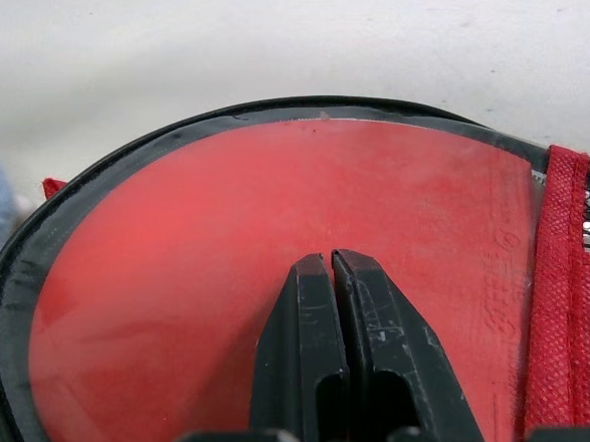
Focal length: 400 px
What's the depth to the paddle at pixel (220, 281)? (in meters)
Answer: about 0.113 m
Could you estimate how far the surface at (569, 288) is from the camera? (in meters)
Answer: about 0.103 m
Which of the surface at (505, 220) and the surface at (167, 161) is at the greater distance from the camera?
Answer: the surface at (167, 161)
Taking depth into account, what's the distance between the paddle at pixel (220, 281) and the surface at (335, 47)? (in meters)
Answer: about 0.193 m
For this image, determine the depth of the surface at (85, 368). (in meters)
Answer: about 0.096 m
